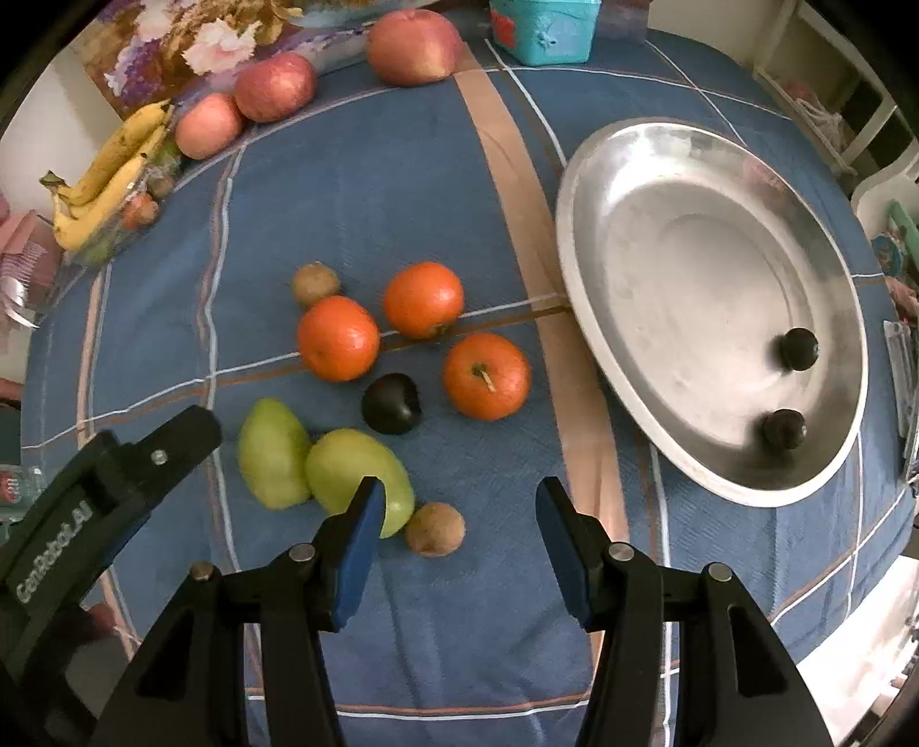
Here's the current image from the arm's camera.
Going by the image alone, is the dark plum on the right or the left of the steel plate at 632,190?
Left
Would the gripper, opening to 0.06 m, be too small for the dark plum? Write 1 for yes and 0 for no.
0
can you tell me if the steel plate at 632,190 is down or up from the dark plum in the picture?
Up
